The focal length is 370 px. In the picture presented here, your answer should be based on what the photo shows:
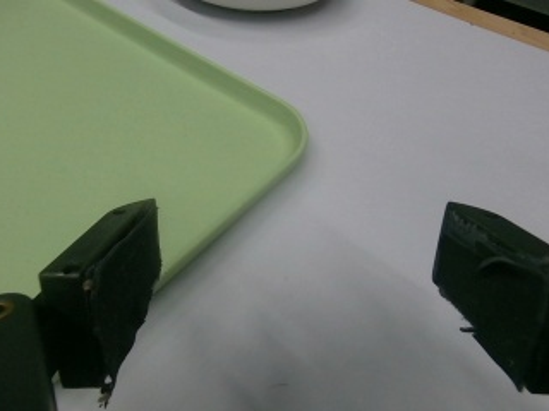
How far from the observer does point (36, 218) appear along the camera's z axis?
0.534ft

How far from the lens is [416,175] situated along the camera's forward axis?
20.7cm

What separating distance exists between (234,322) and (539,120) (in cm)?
24.1

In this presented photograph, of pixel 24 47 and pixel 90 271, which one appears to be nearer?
pixel 90 271

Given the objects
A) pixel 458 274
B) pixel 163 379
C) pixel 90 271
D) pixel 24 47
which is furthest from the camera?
pixel 24 47

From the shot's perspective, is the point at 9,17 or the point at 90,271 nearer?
the point at 90,271

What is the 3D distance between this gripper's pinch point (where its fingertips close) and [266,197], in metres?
0.075

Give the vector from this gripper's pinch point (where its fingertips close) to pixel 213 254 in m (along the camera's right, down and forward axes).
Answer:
(-0.031, 0.015, 0.050)

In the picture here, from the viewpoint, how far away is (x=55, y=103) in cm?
21.1

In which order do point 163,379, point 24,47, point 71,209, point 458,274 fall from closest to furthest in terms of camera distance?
point 458,274 → point 163,379 → point 71,209 → point 24,47

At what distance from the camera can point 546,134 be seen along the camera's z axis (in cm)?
24.3

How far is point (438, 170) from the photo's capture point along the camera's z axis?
0.212m

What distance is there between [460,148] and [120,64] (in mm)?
220

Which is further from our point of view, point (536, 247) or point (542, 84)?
point (542, 84)

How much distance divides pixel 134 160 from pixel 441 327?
162 mm

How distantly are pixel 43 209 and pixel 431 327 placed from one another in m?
0.176

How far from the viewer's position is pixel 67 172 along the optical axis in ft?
0.593

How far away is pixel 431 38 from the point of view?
30.9 centimetres

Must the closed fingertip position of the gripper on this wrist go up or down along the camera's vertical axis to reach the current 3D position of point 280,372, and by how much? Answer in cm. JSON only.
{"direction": "down", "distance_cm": 5.5}

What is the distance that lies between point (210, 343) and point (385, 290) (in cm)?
7.7

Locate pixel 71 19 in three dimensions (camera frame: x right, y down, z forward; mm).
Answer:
(-151, -138, 268)

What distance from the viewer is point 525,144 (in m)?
0.234

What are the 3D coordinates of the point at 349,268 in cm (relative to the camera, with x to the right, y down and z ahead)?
(3.3, 2.8, 16.6)

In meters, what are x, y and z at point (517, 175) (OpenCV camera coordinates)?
(0.137, -0.017, 0.216)

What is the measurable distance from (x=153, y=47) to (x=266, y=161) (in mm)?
124

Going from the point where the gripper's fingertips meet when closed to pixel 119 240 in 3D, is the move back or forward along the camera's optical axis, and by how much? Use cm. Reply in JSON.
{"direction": "back", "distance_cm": 4.0}

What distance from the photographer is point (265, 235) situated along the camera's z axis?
0.172 m
